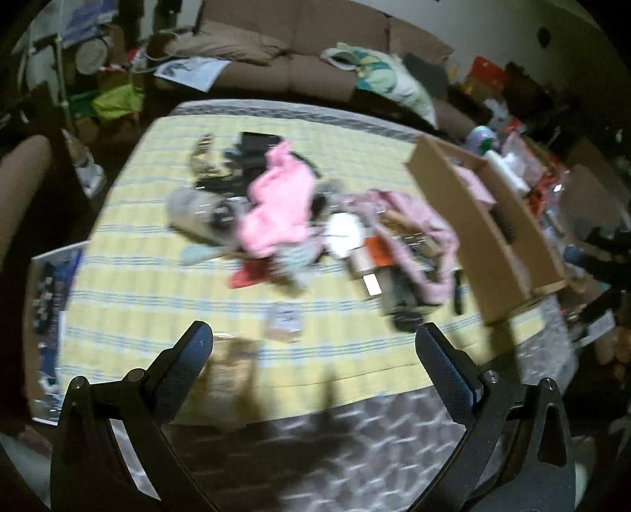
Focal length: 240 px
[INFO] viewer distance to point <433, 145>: 392 millimetres
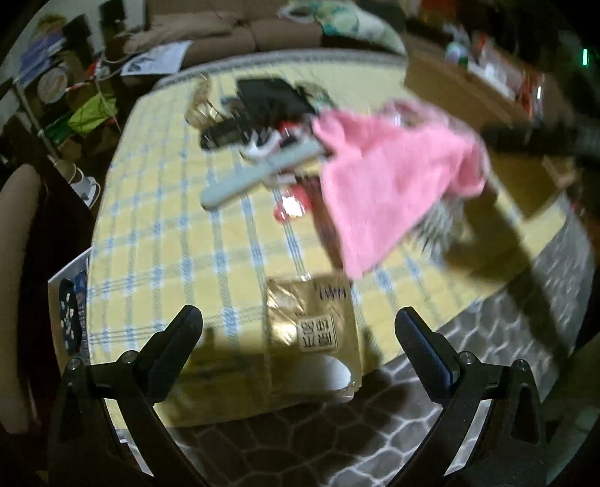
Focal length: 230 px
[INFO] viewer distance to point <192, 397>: 120 millimetres
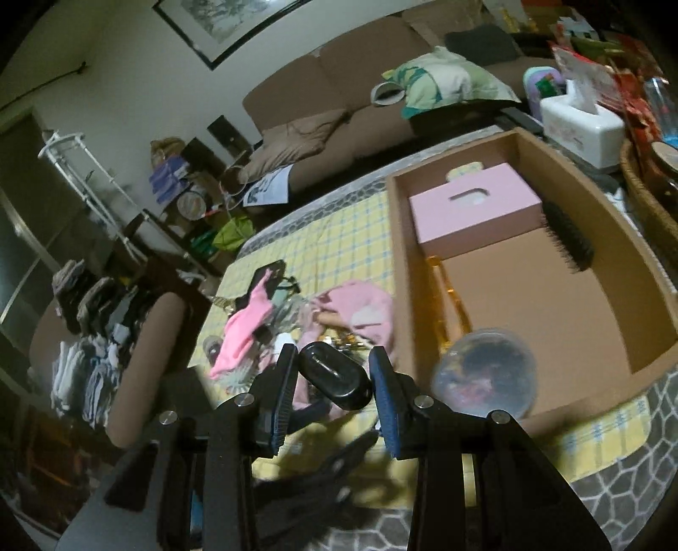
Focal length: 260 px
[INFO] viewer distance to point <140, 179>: 1466 millimetres
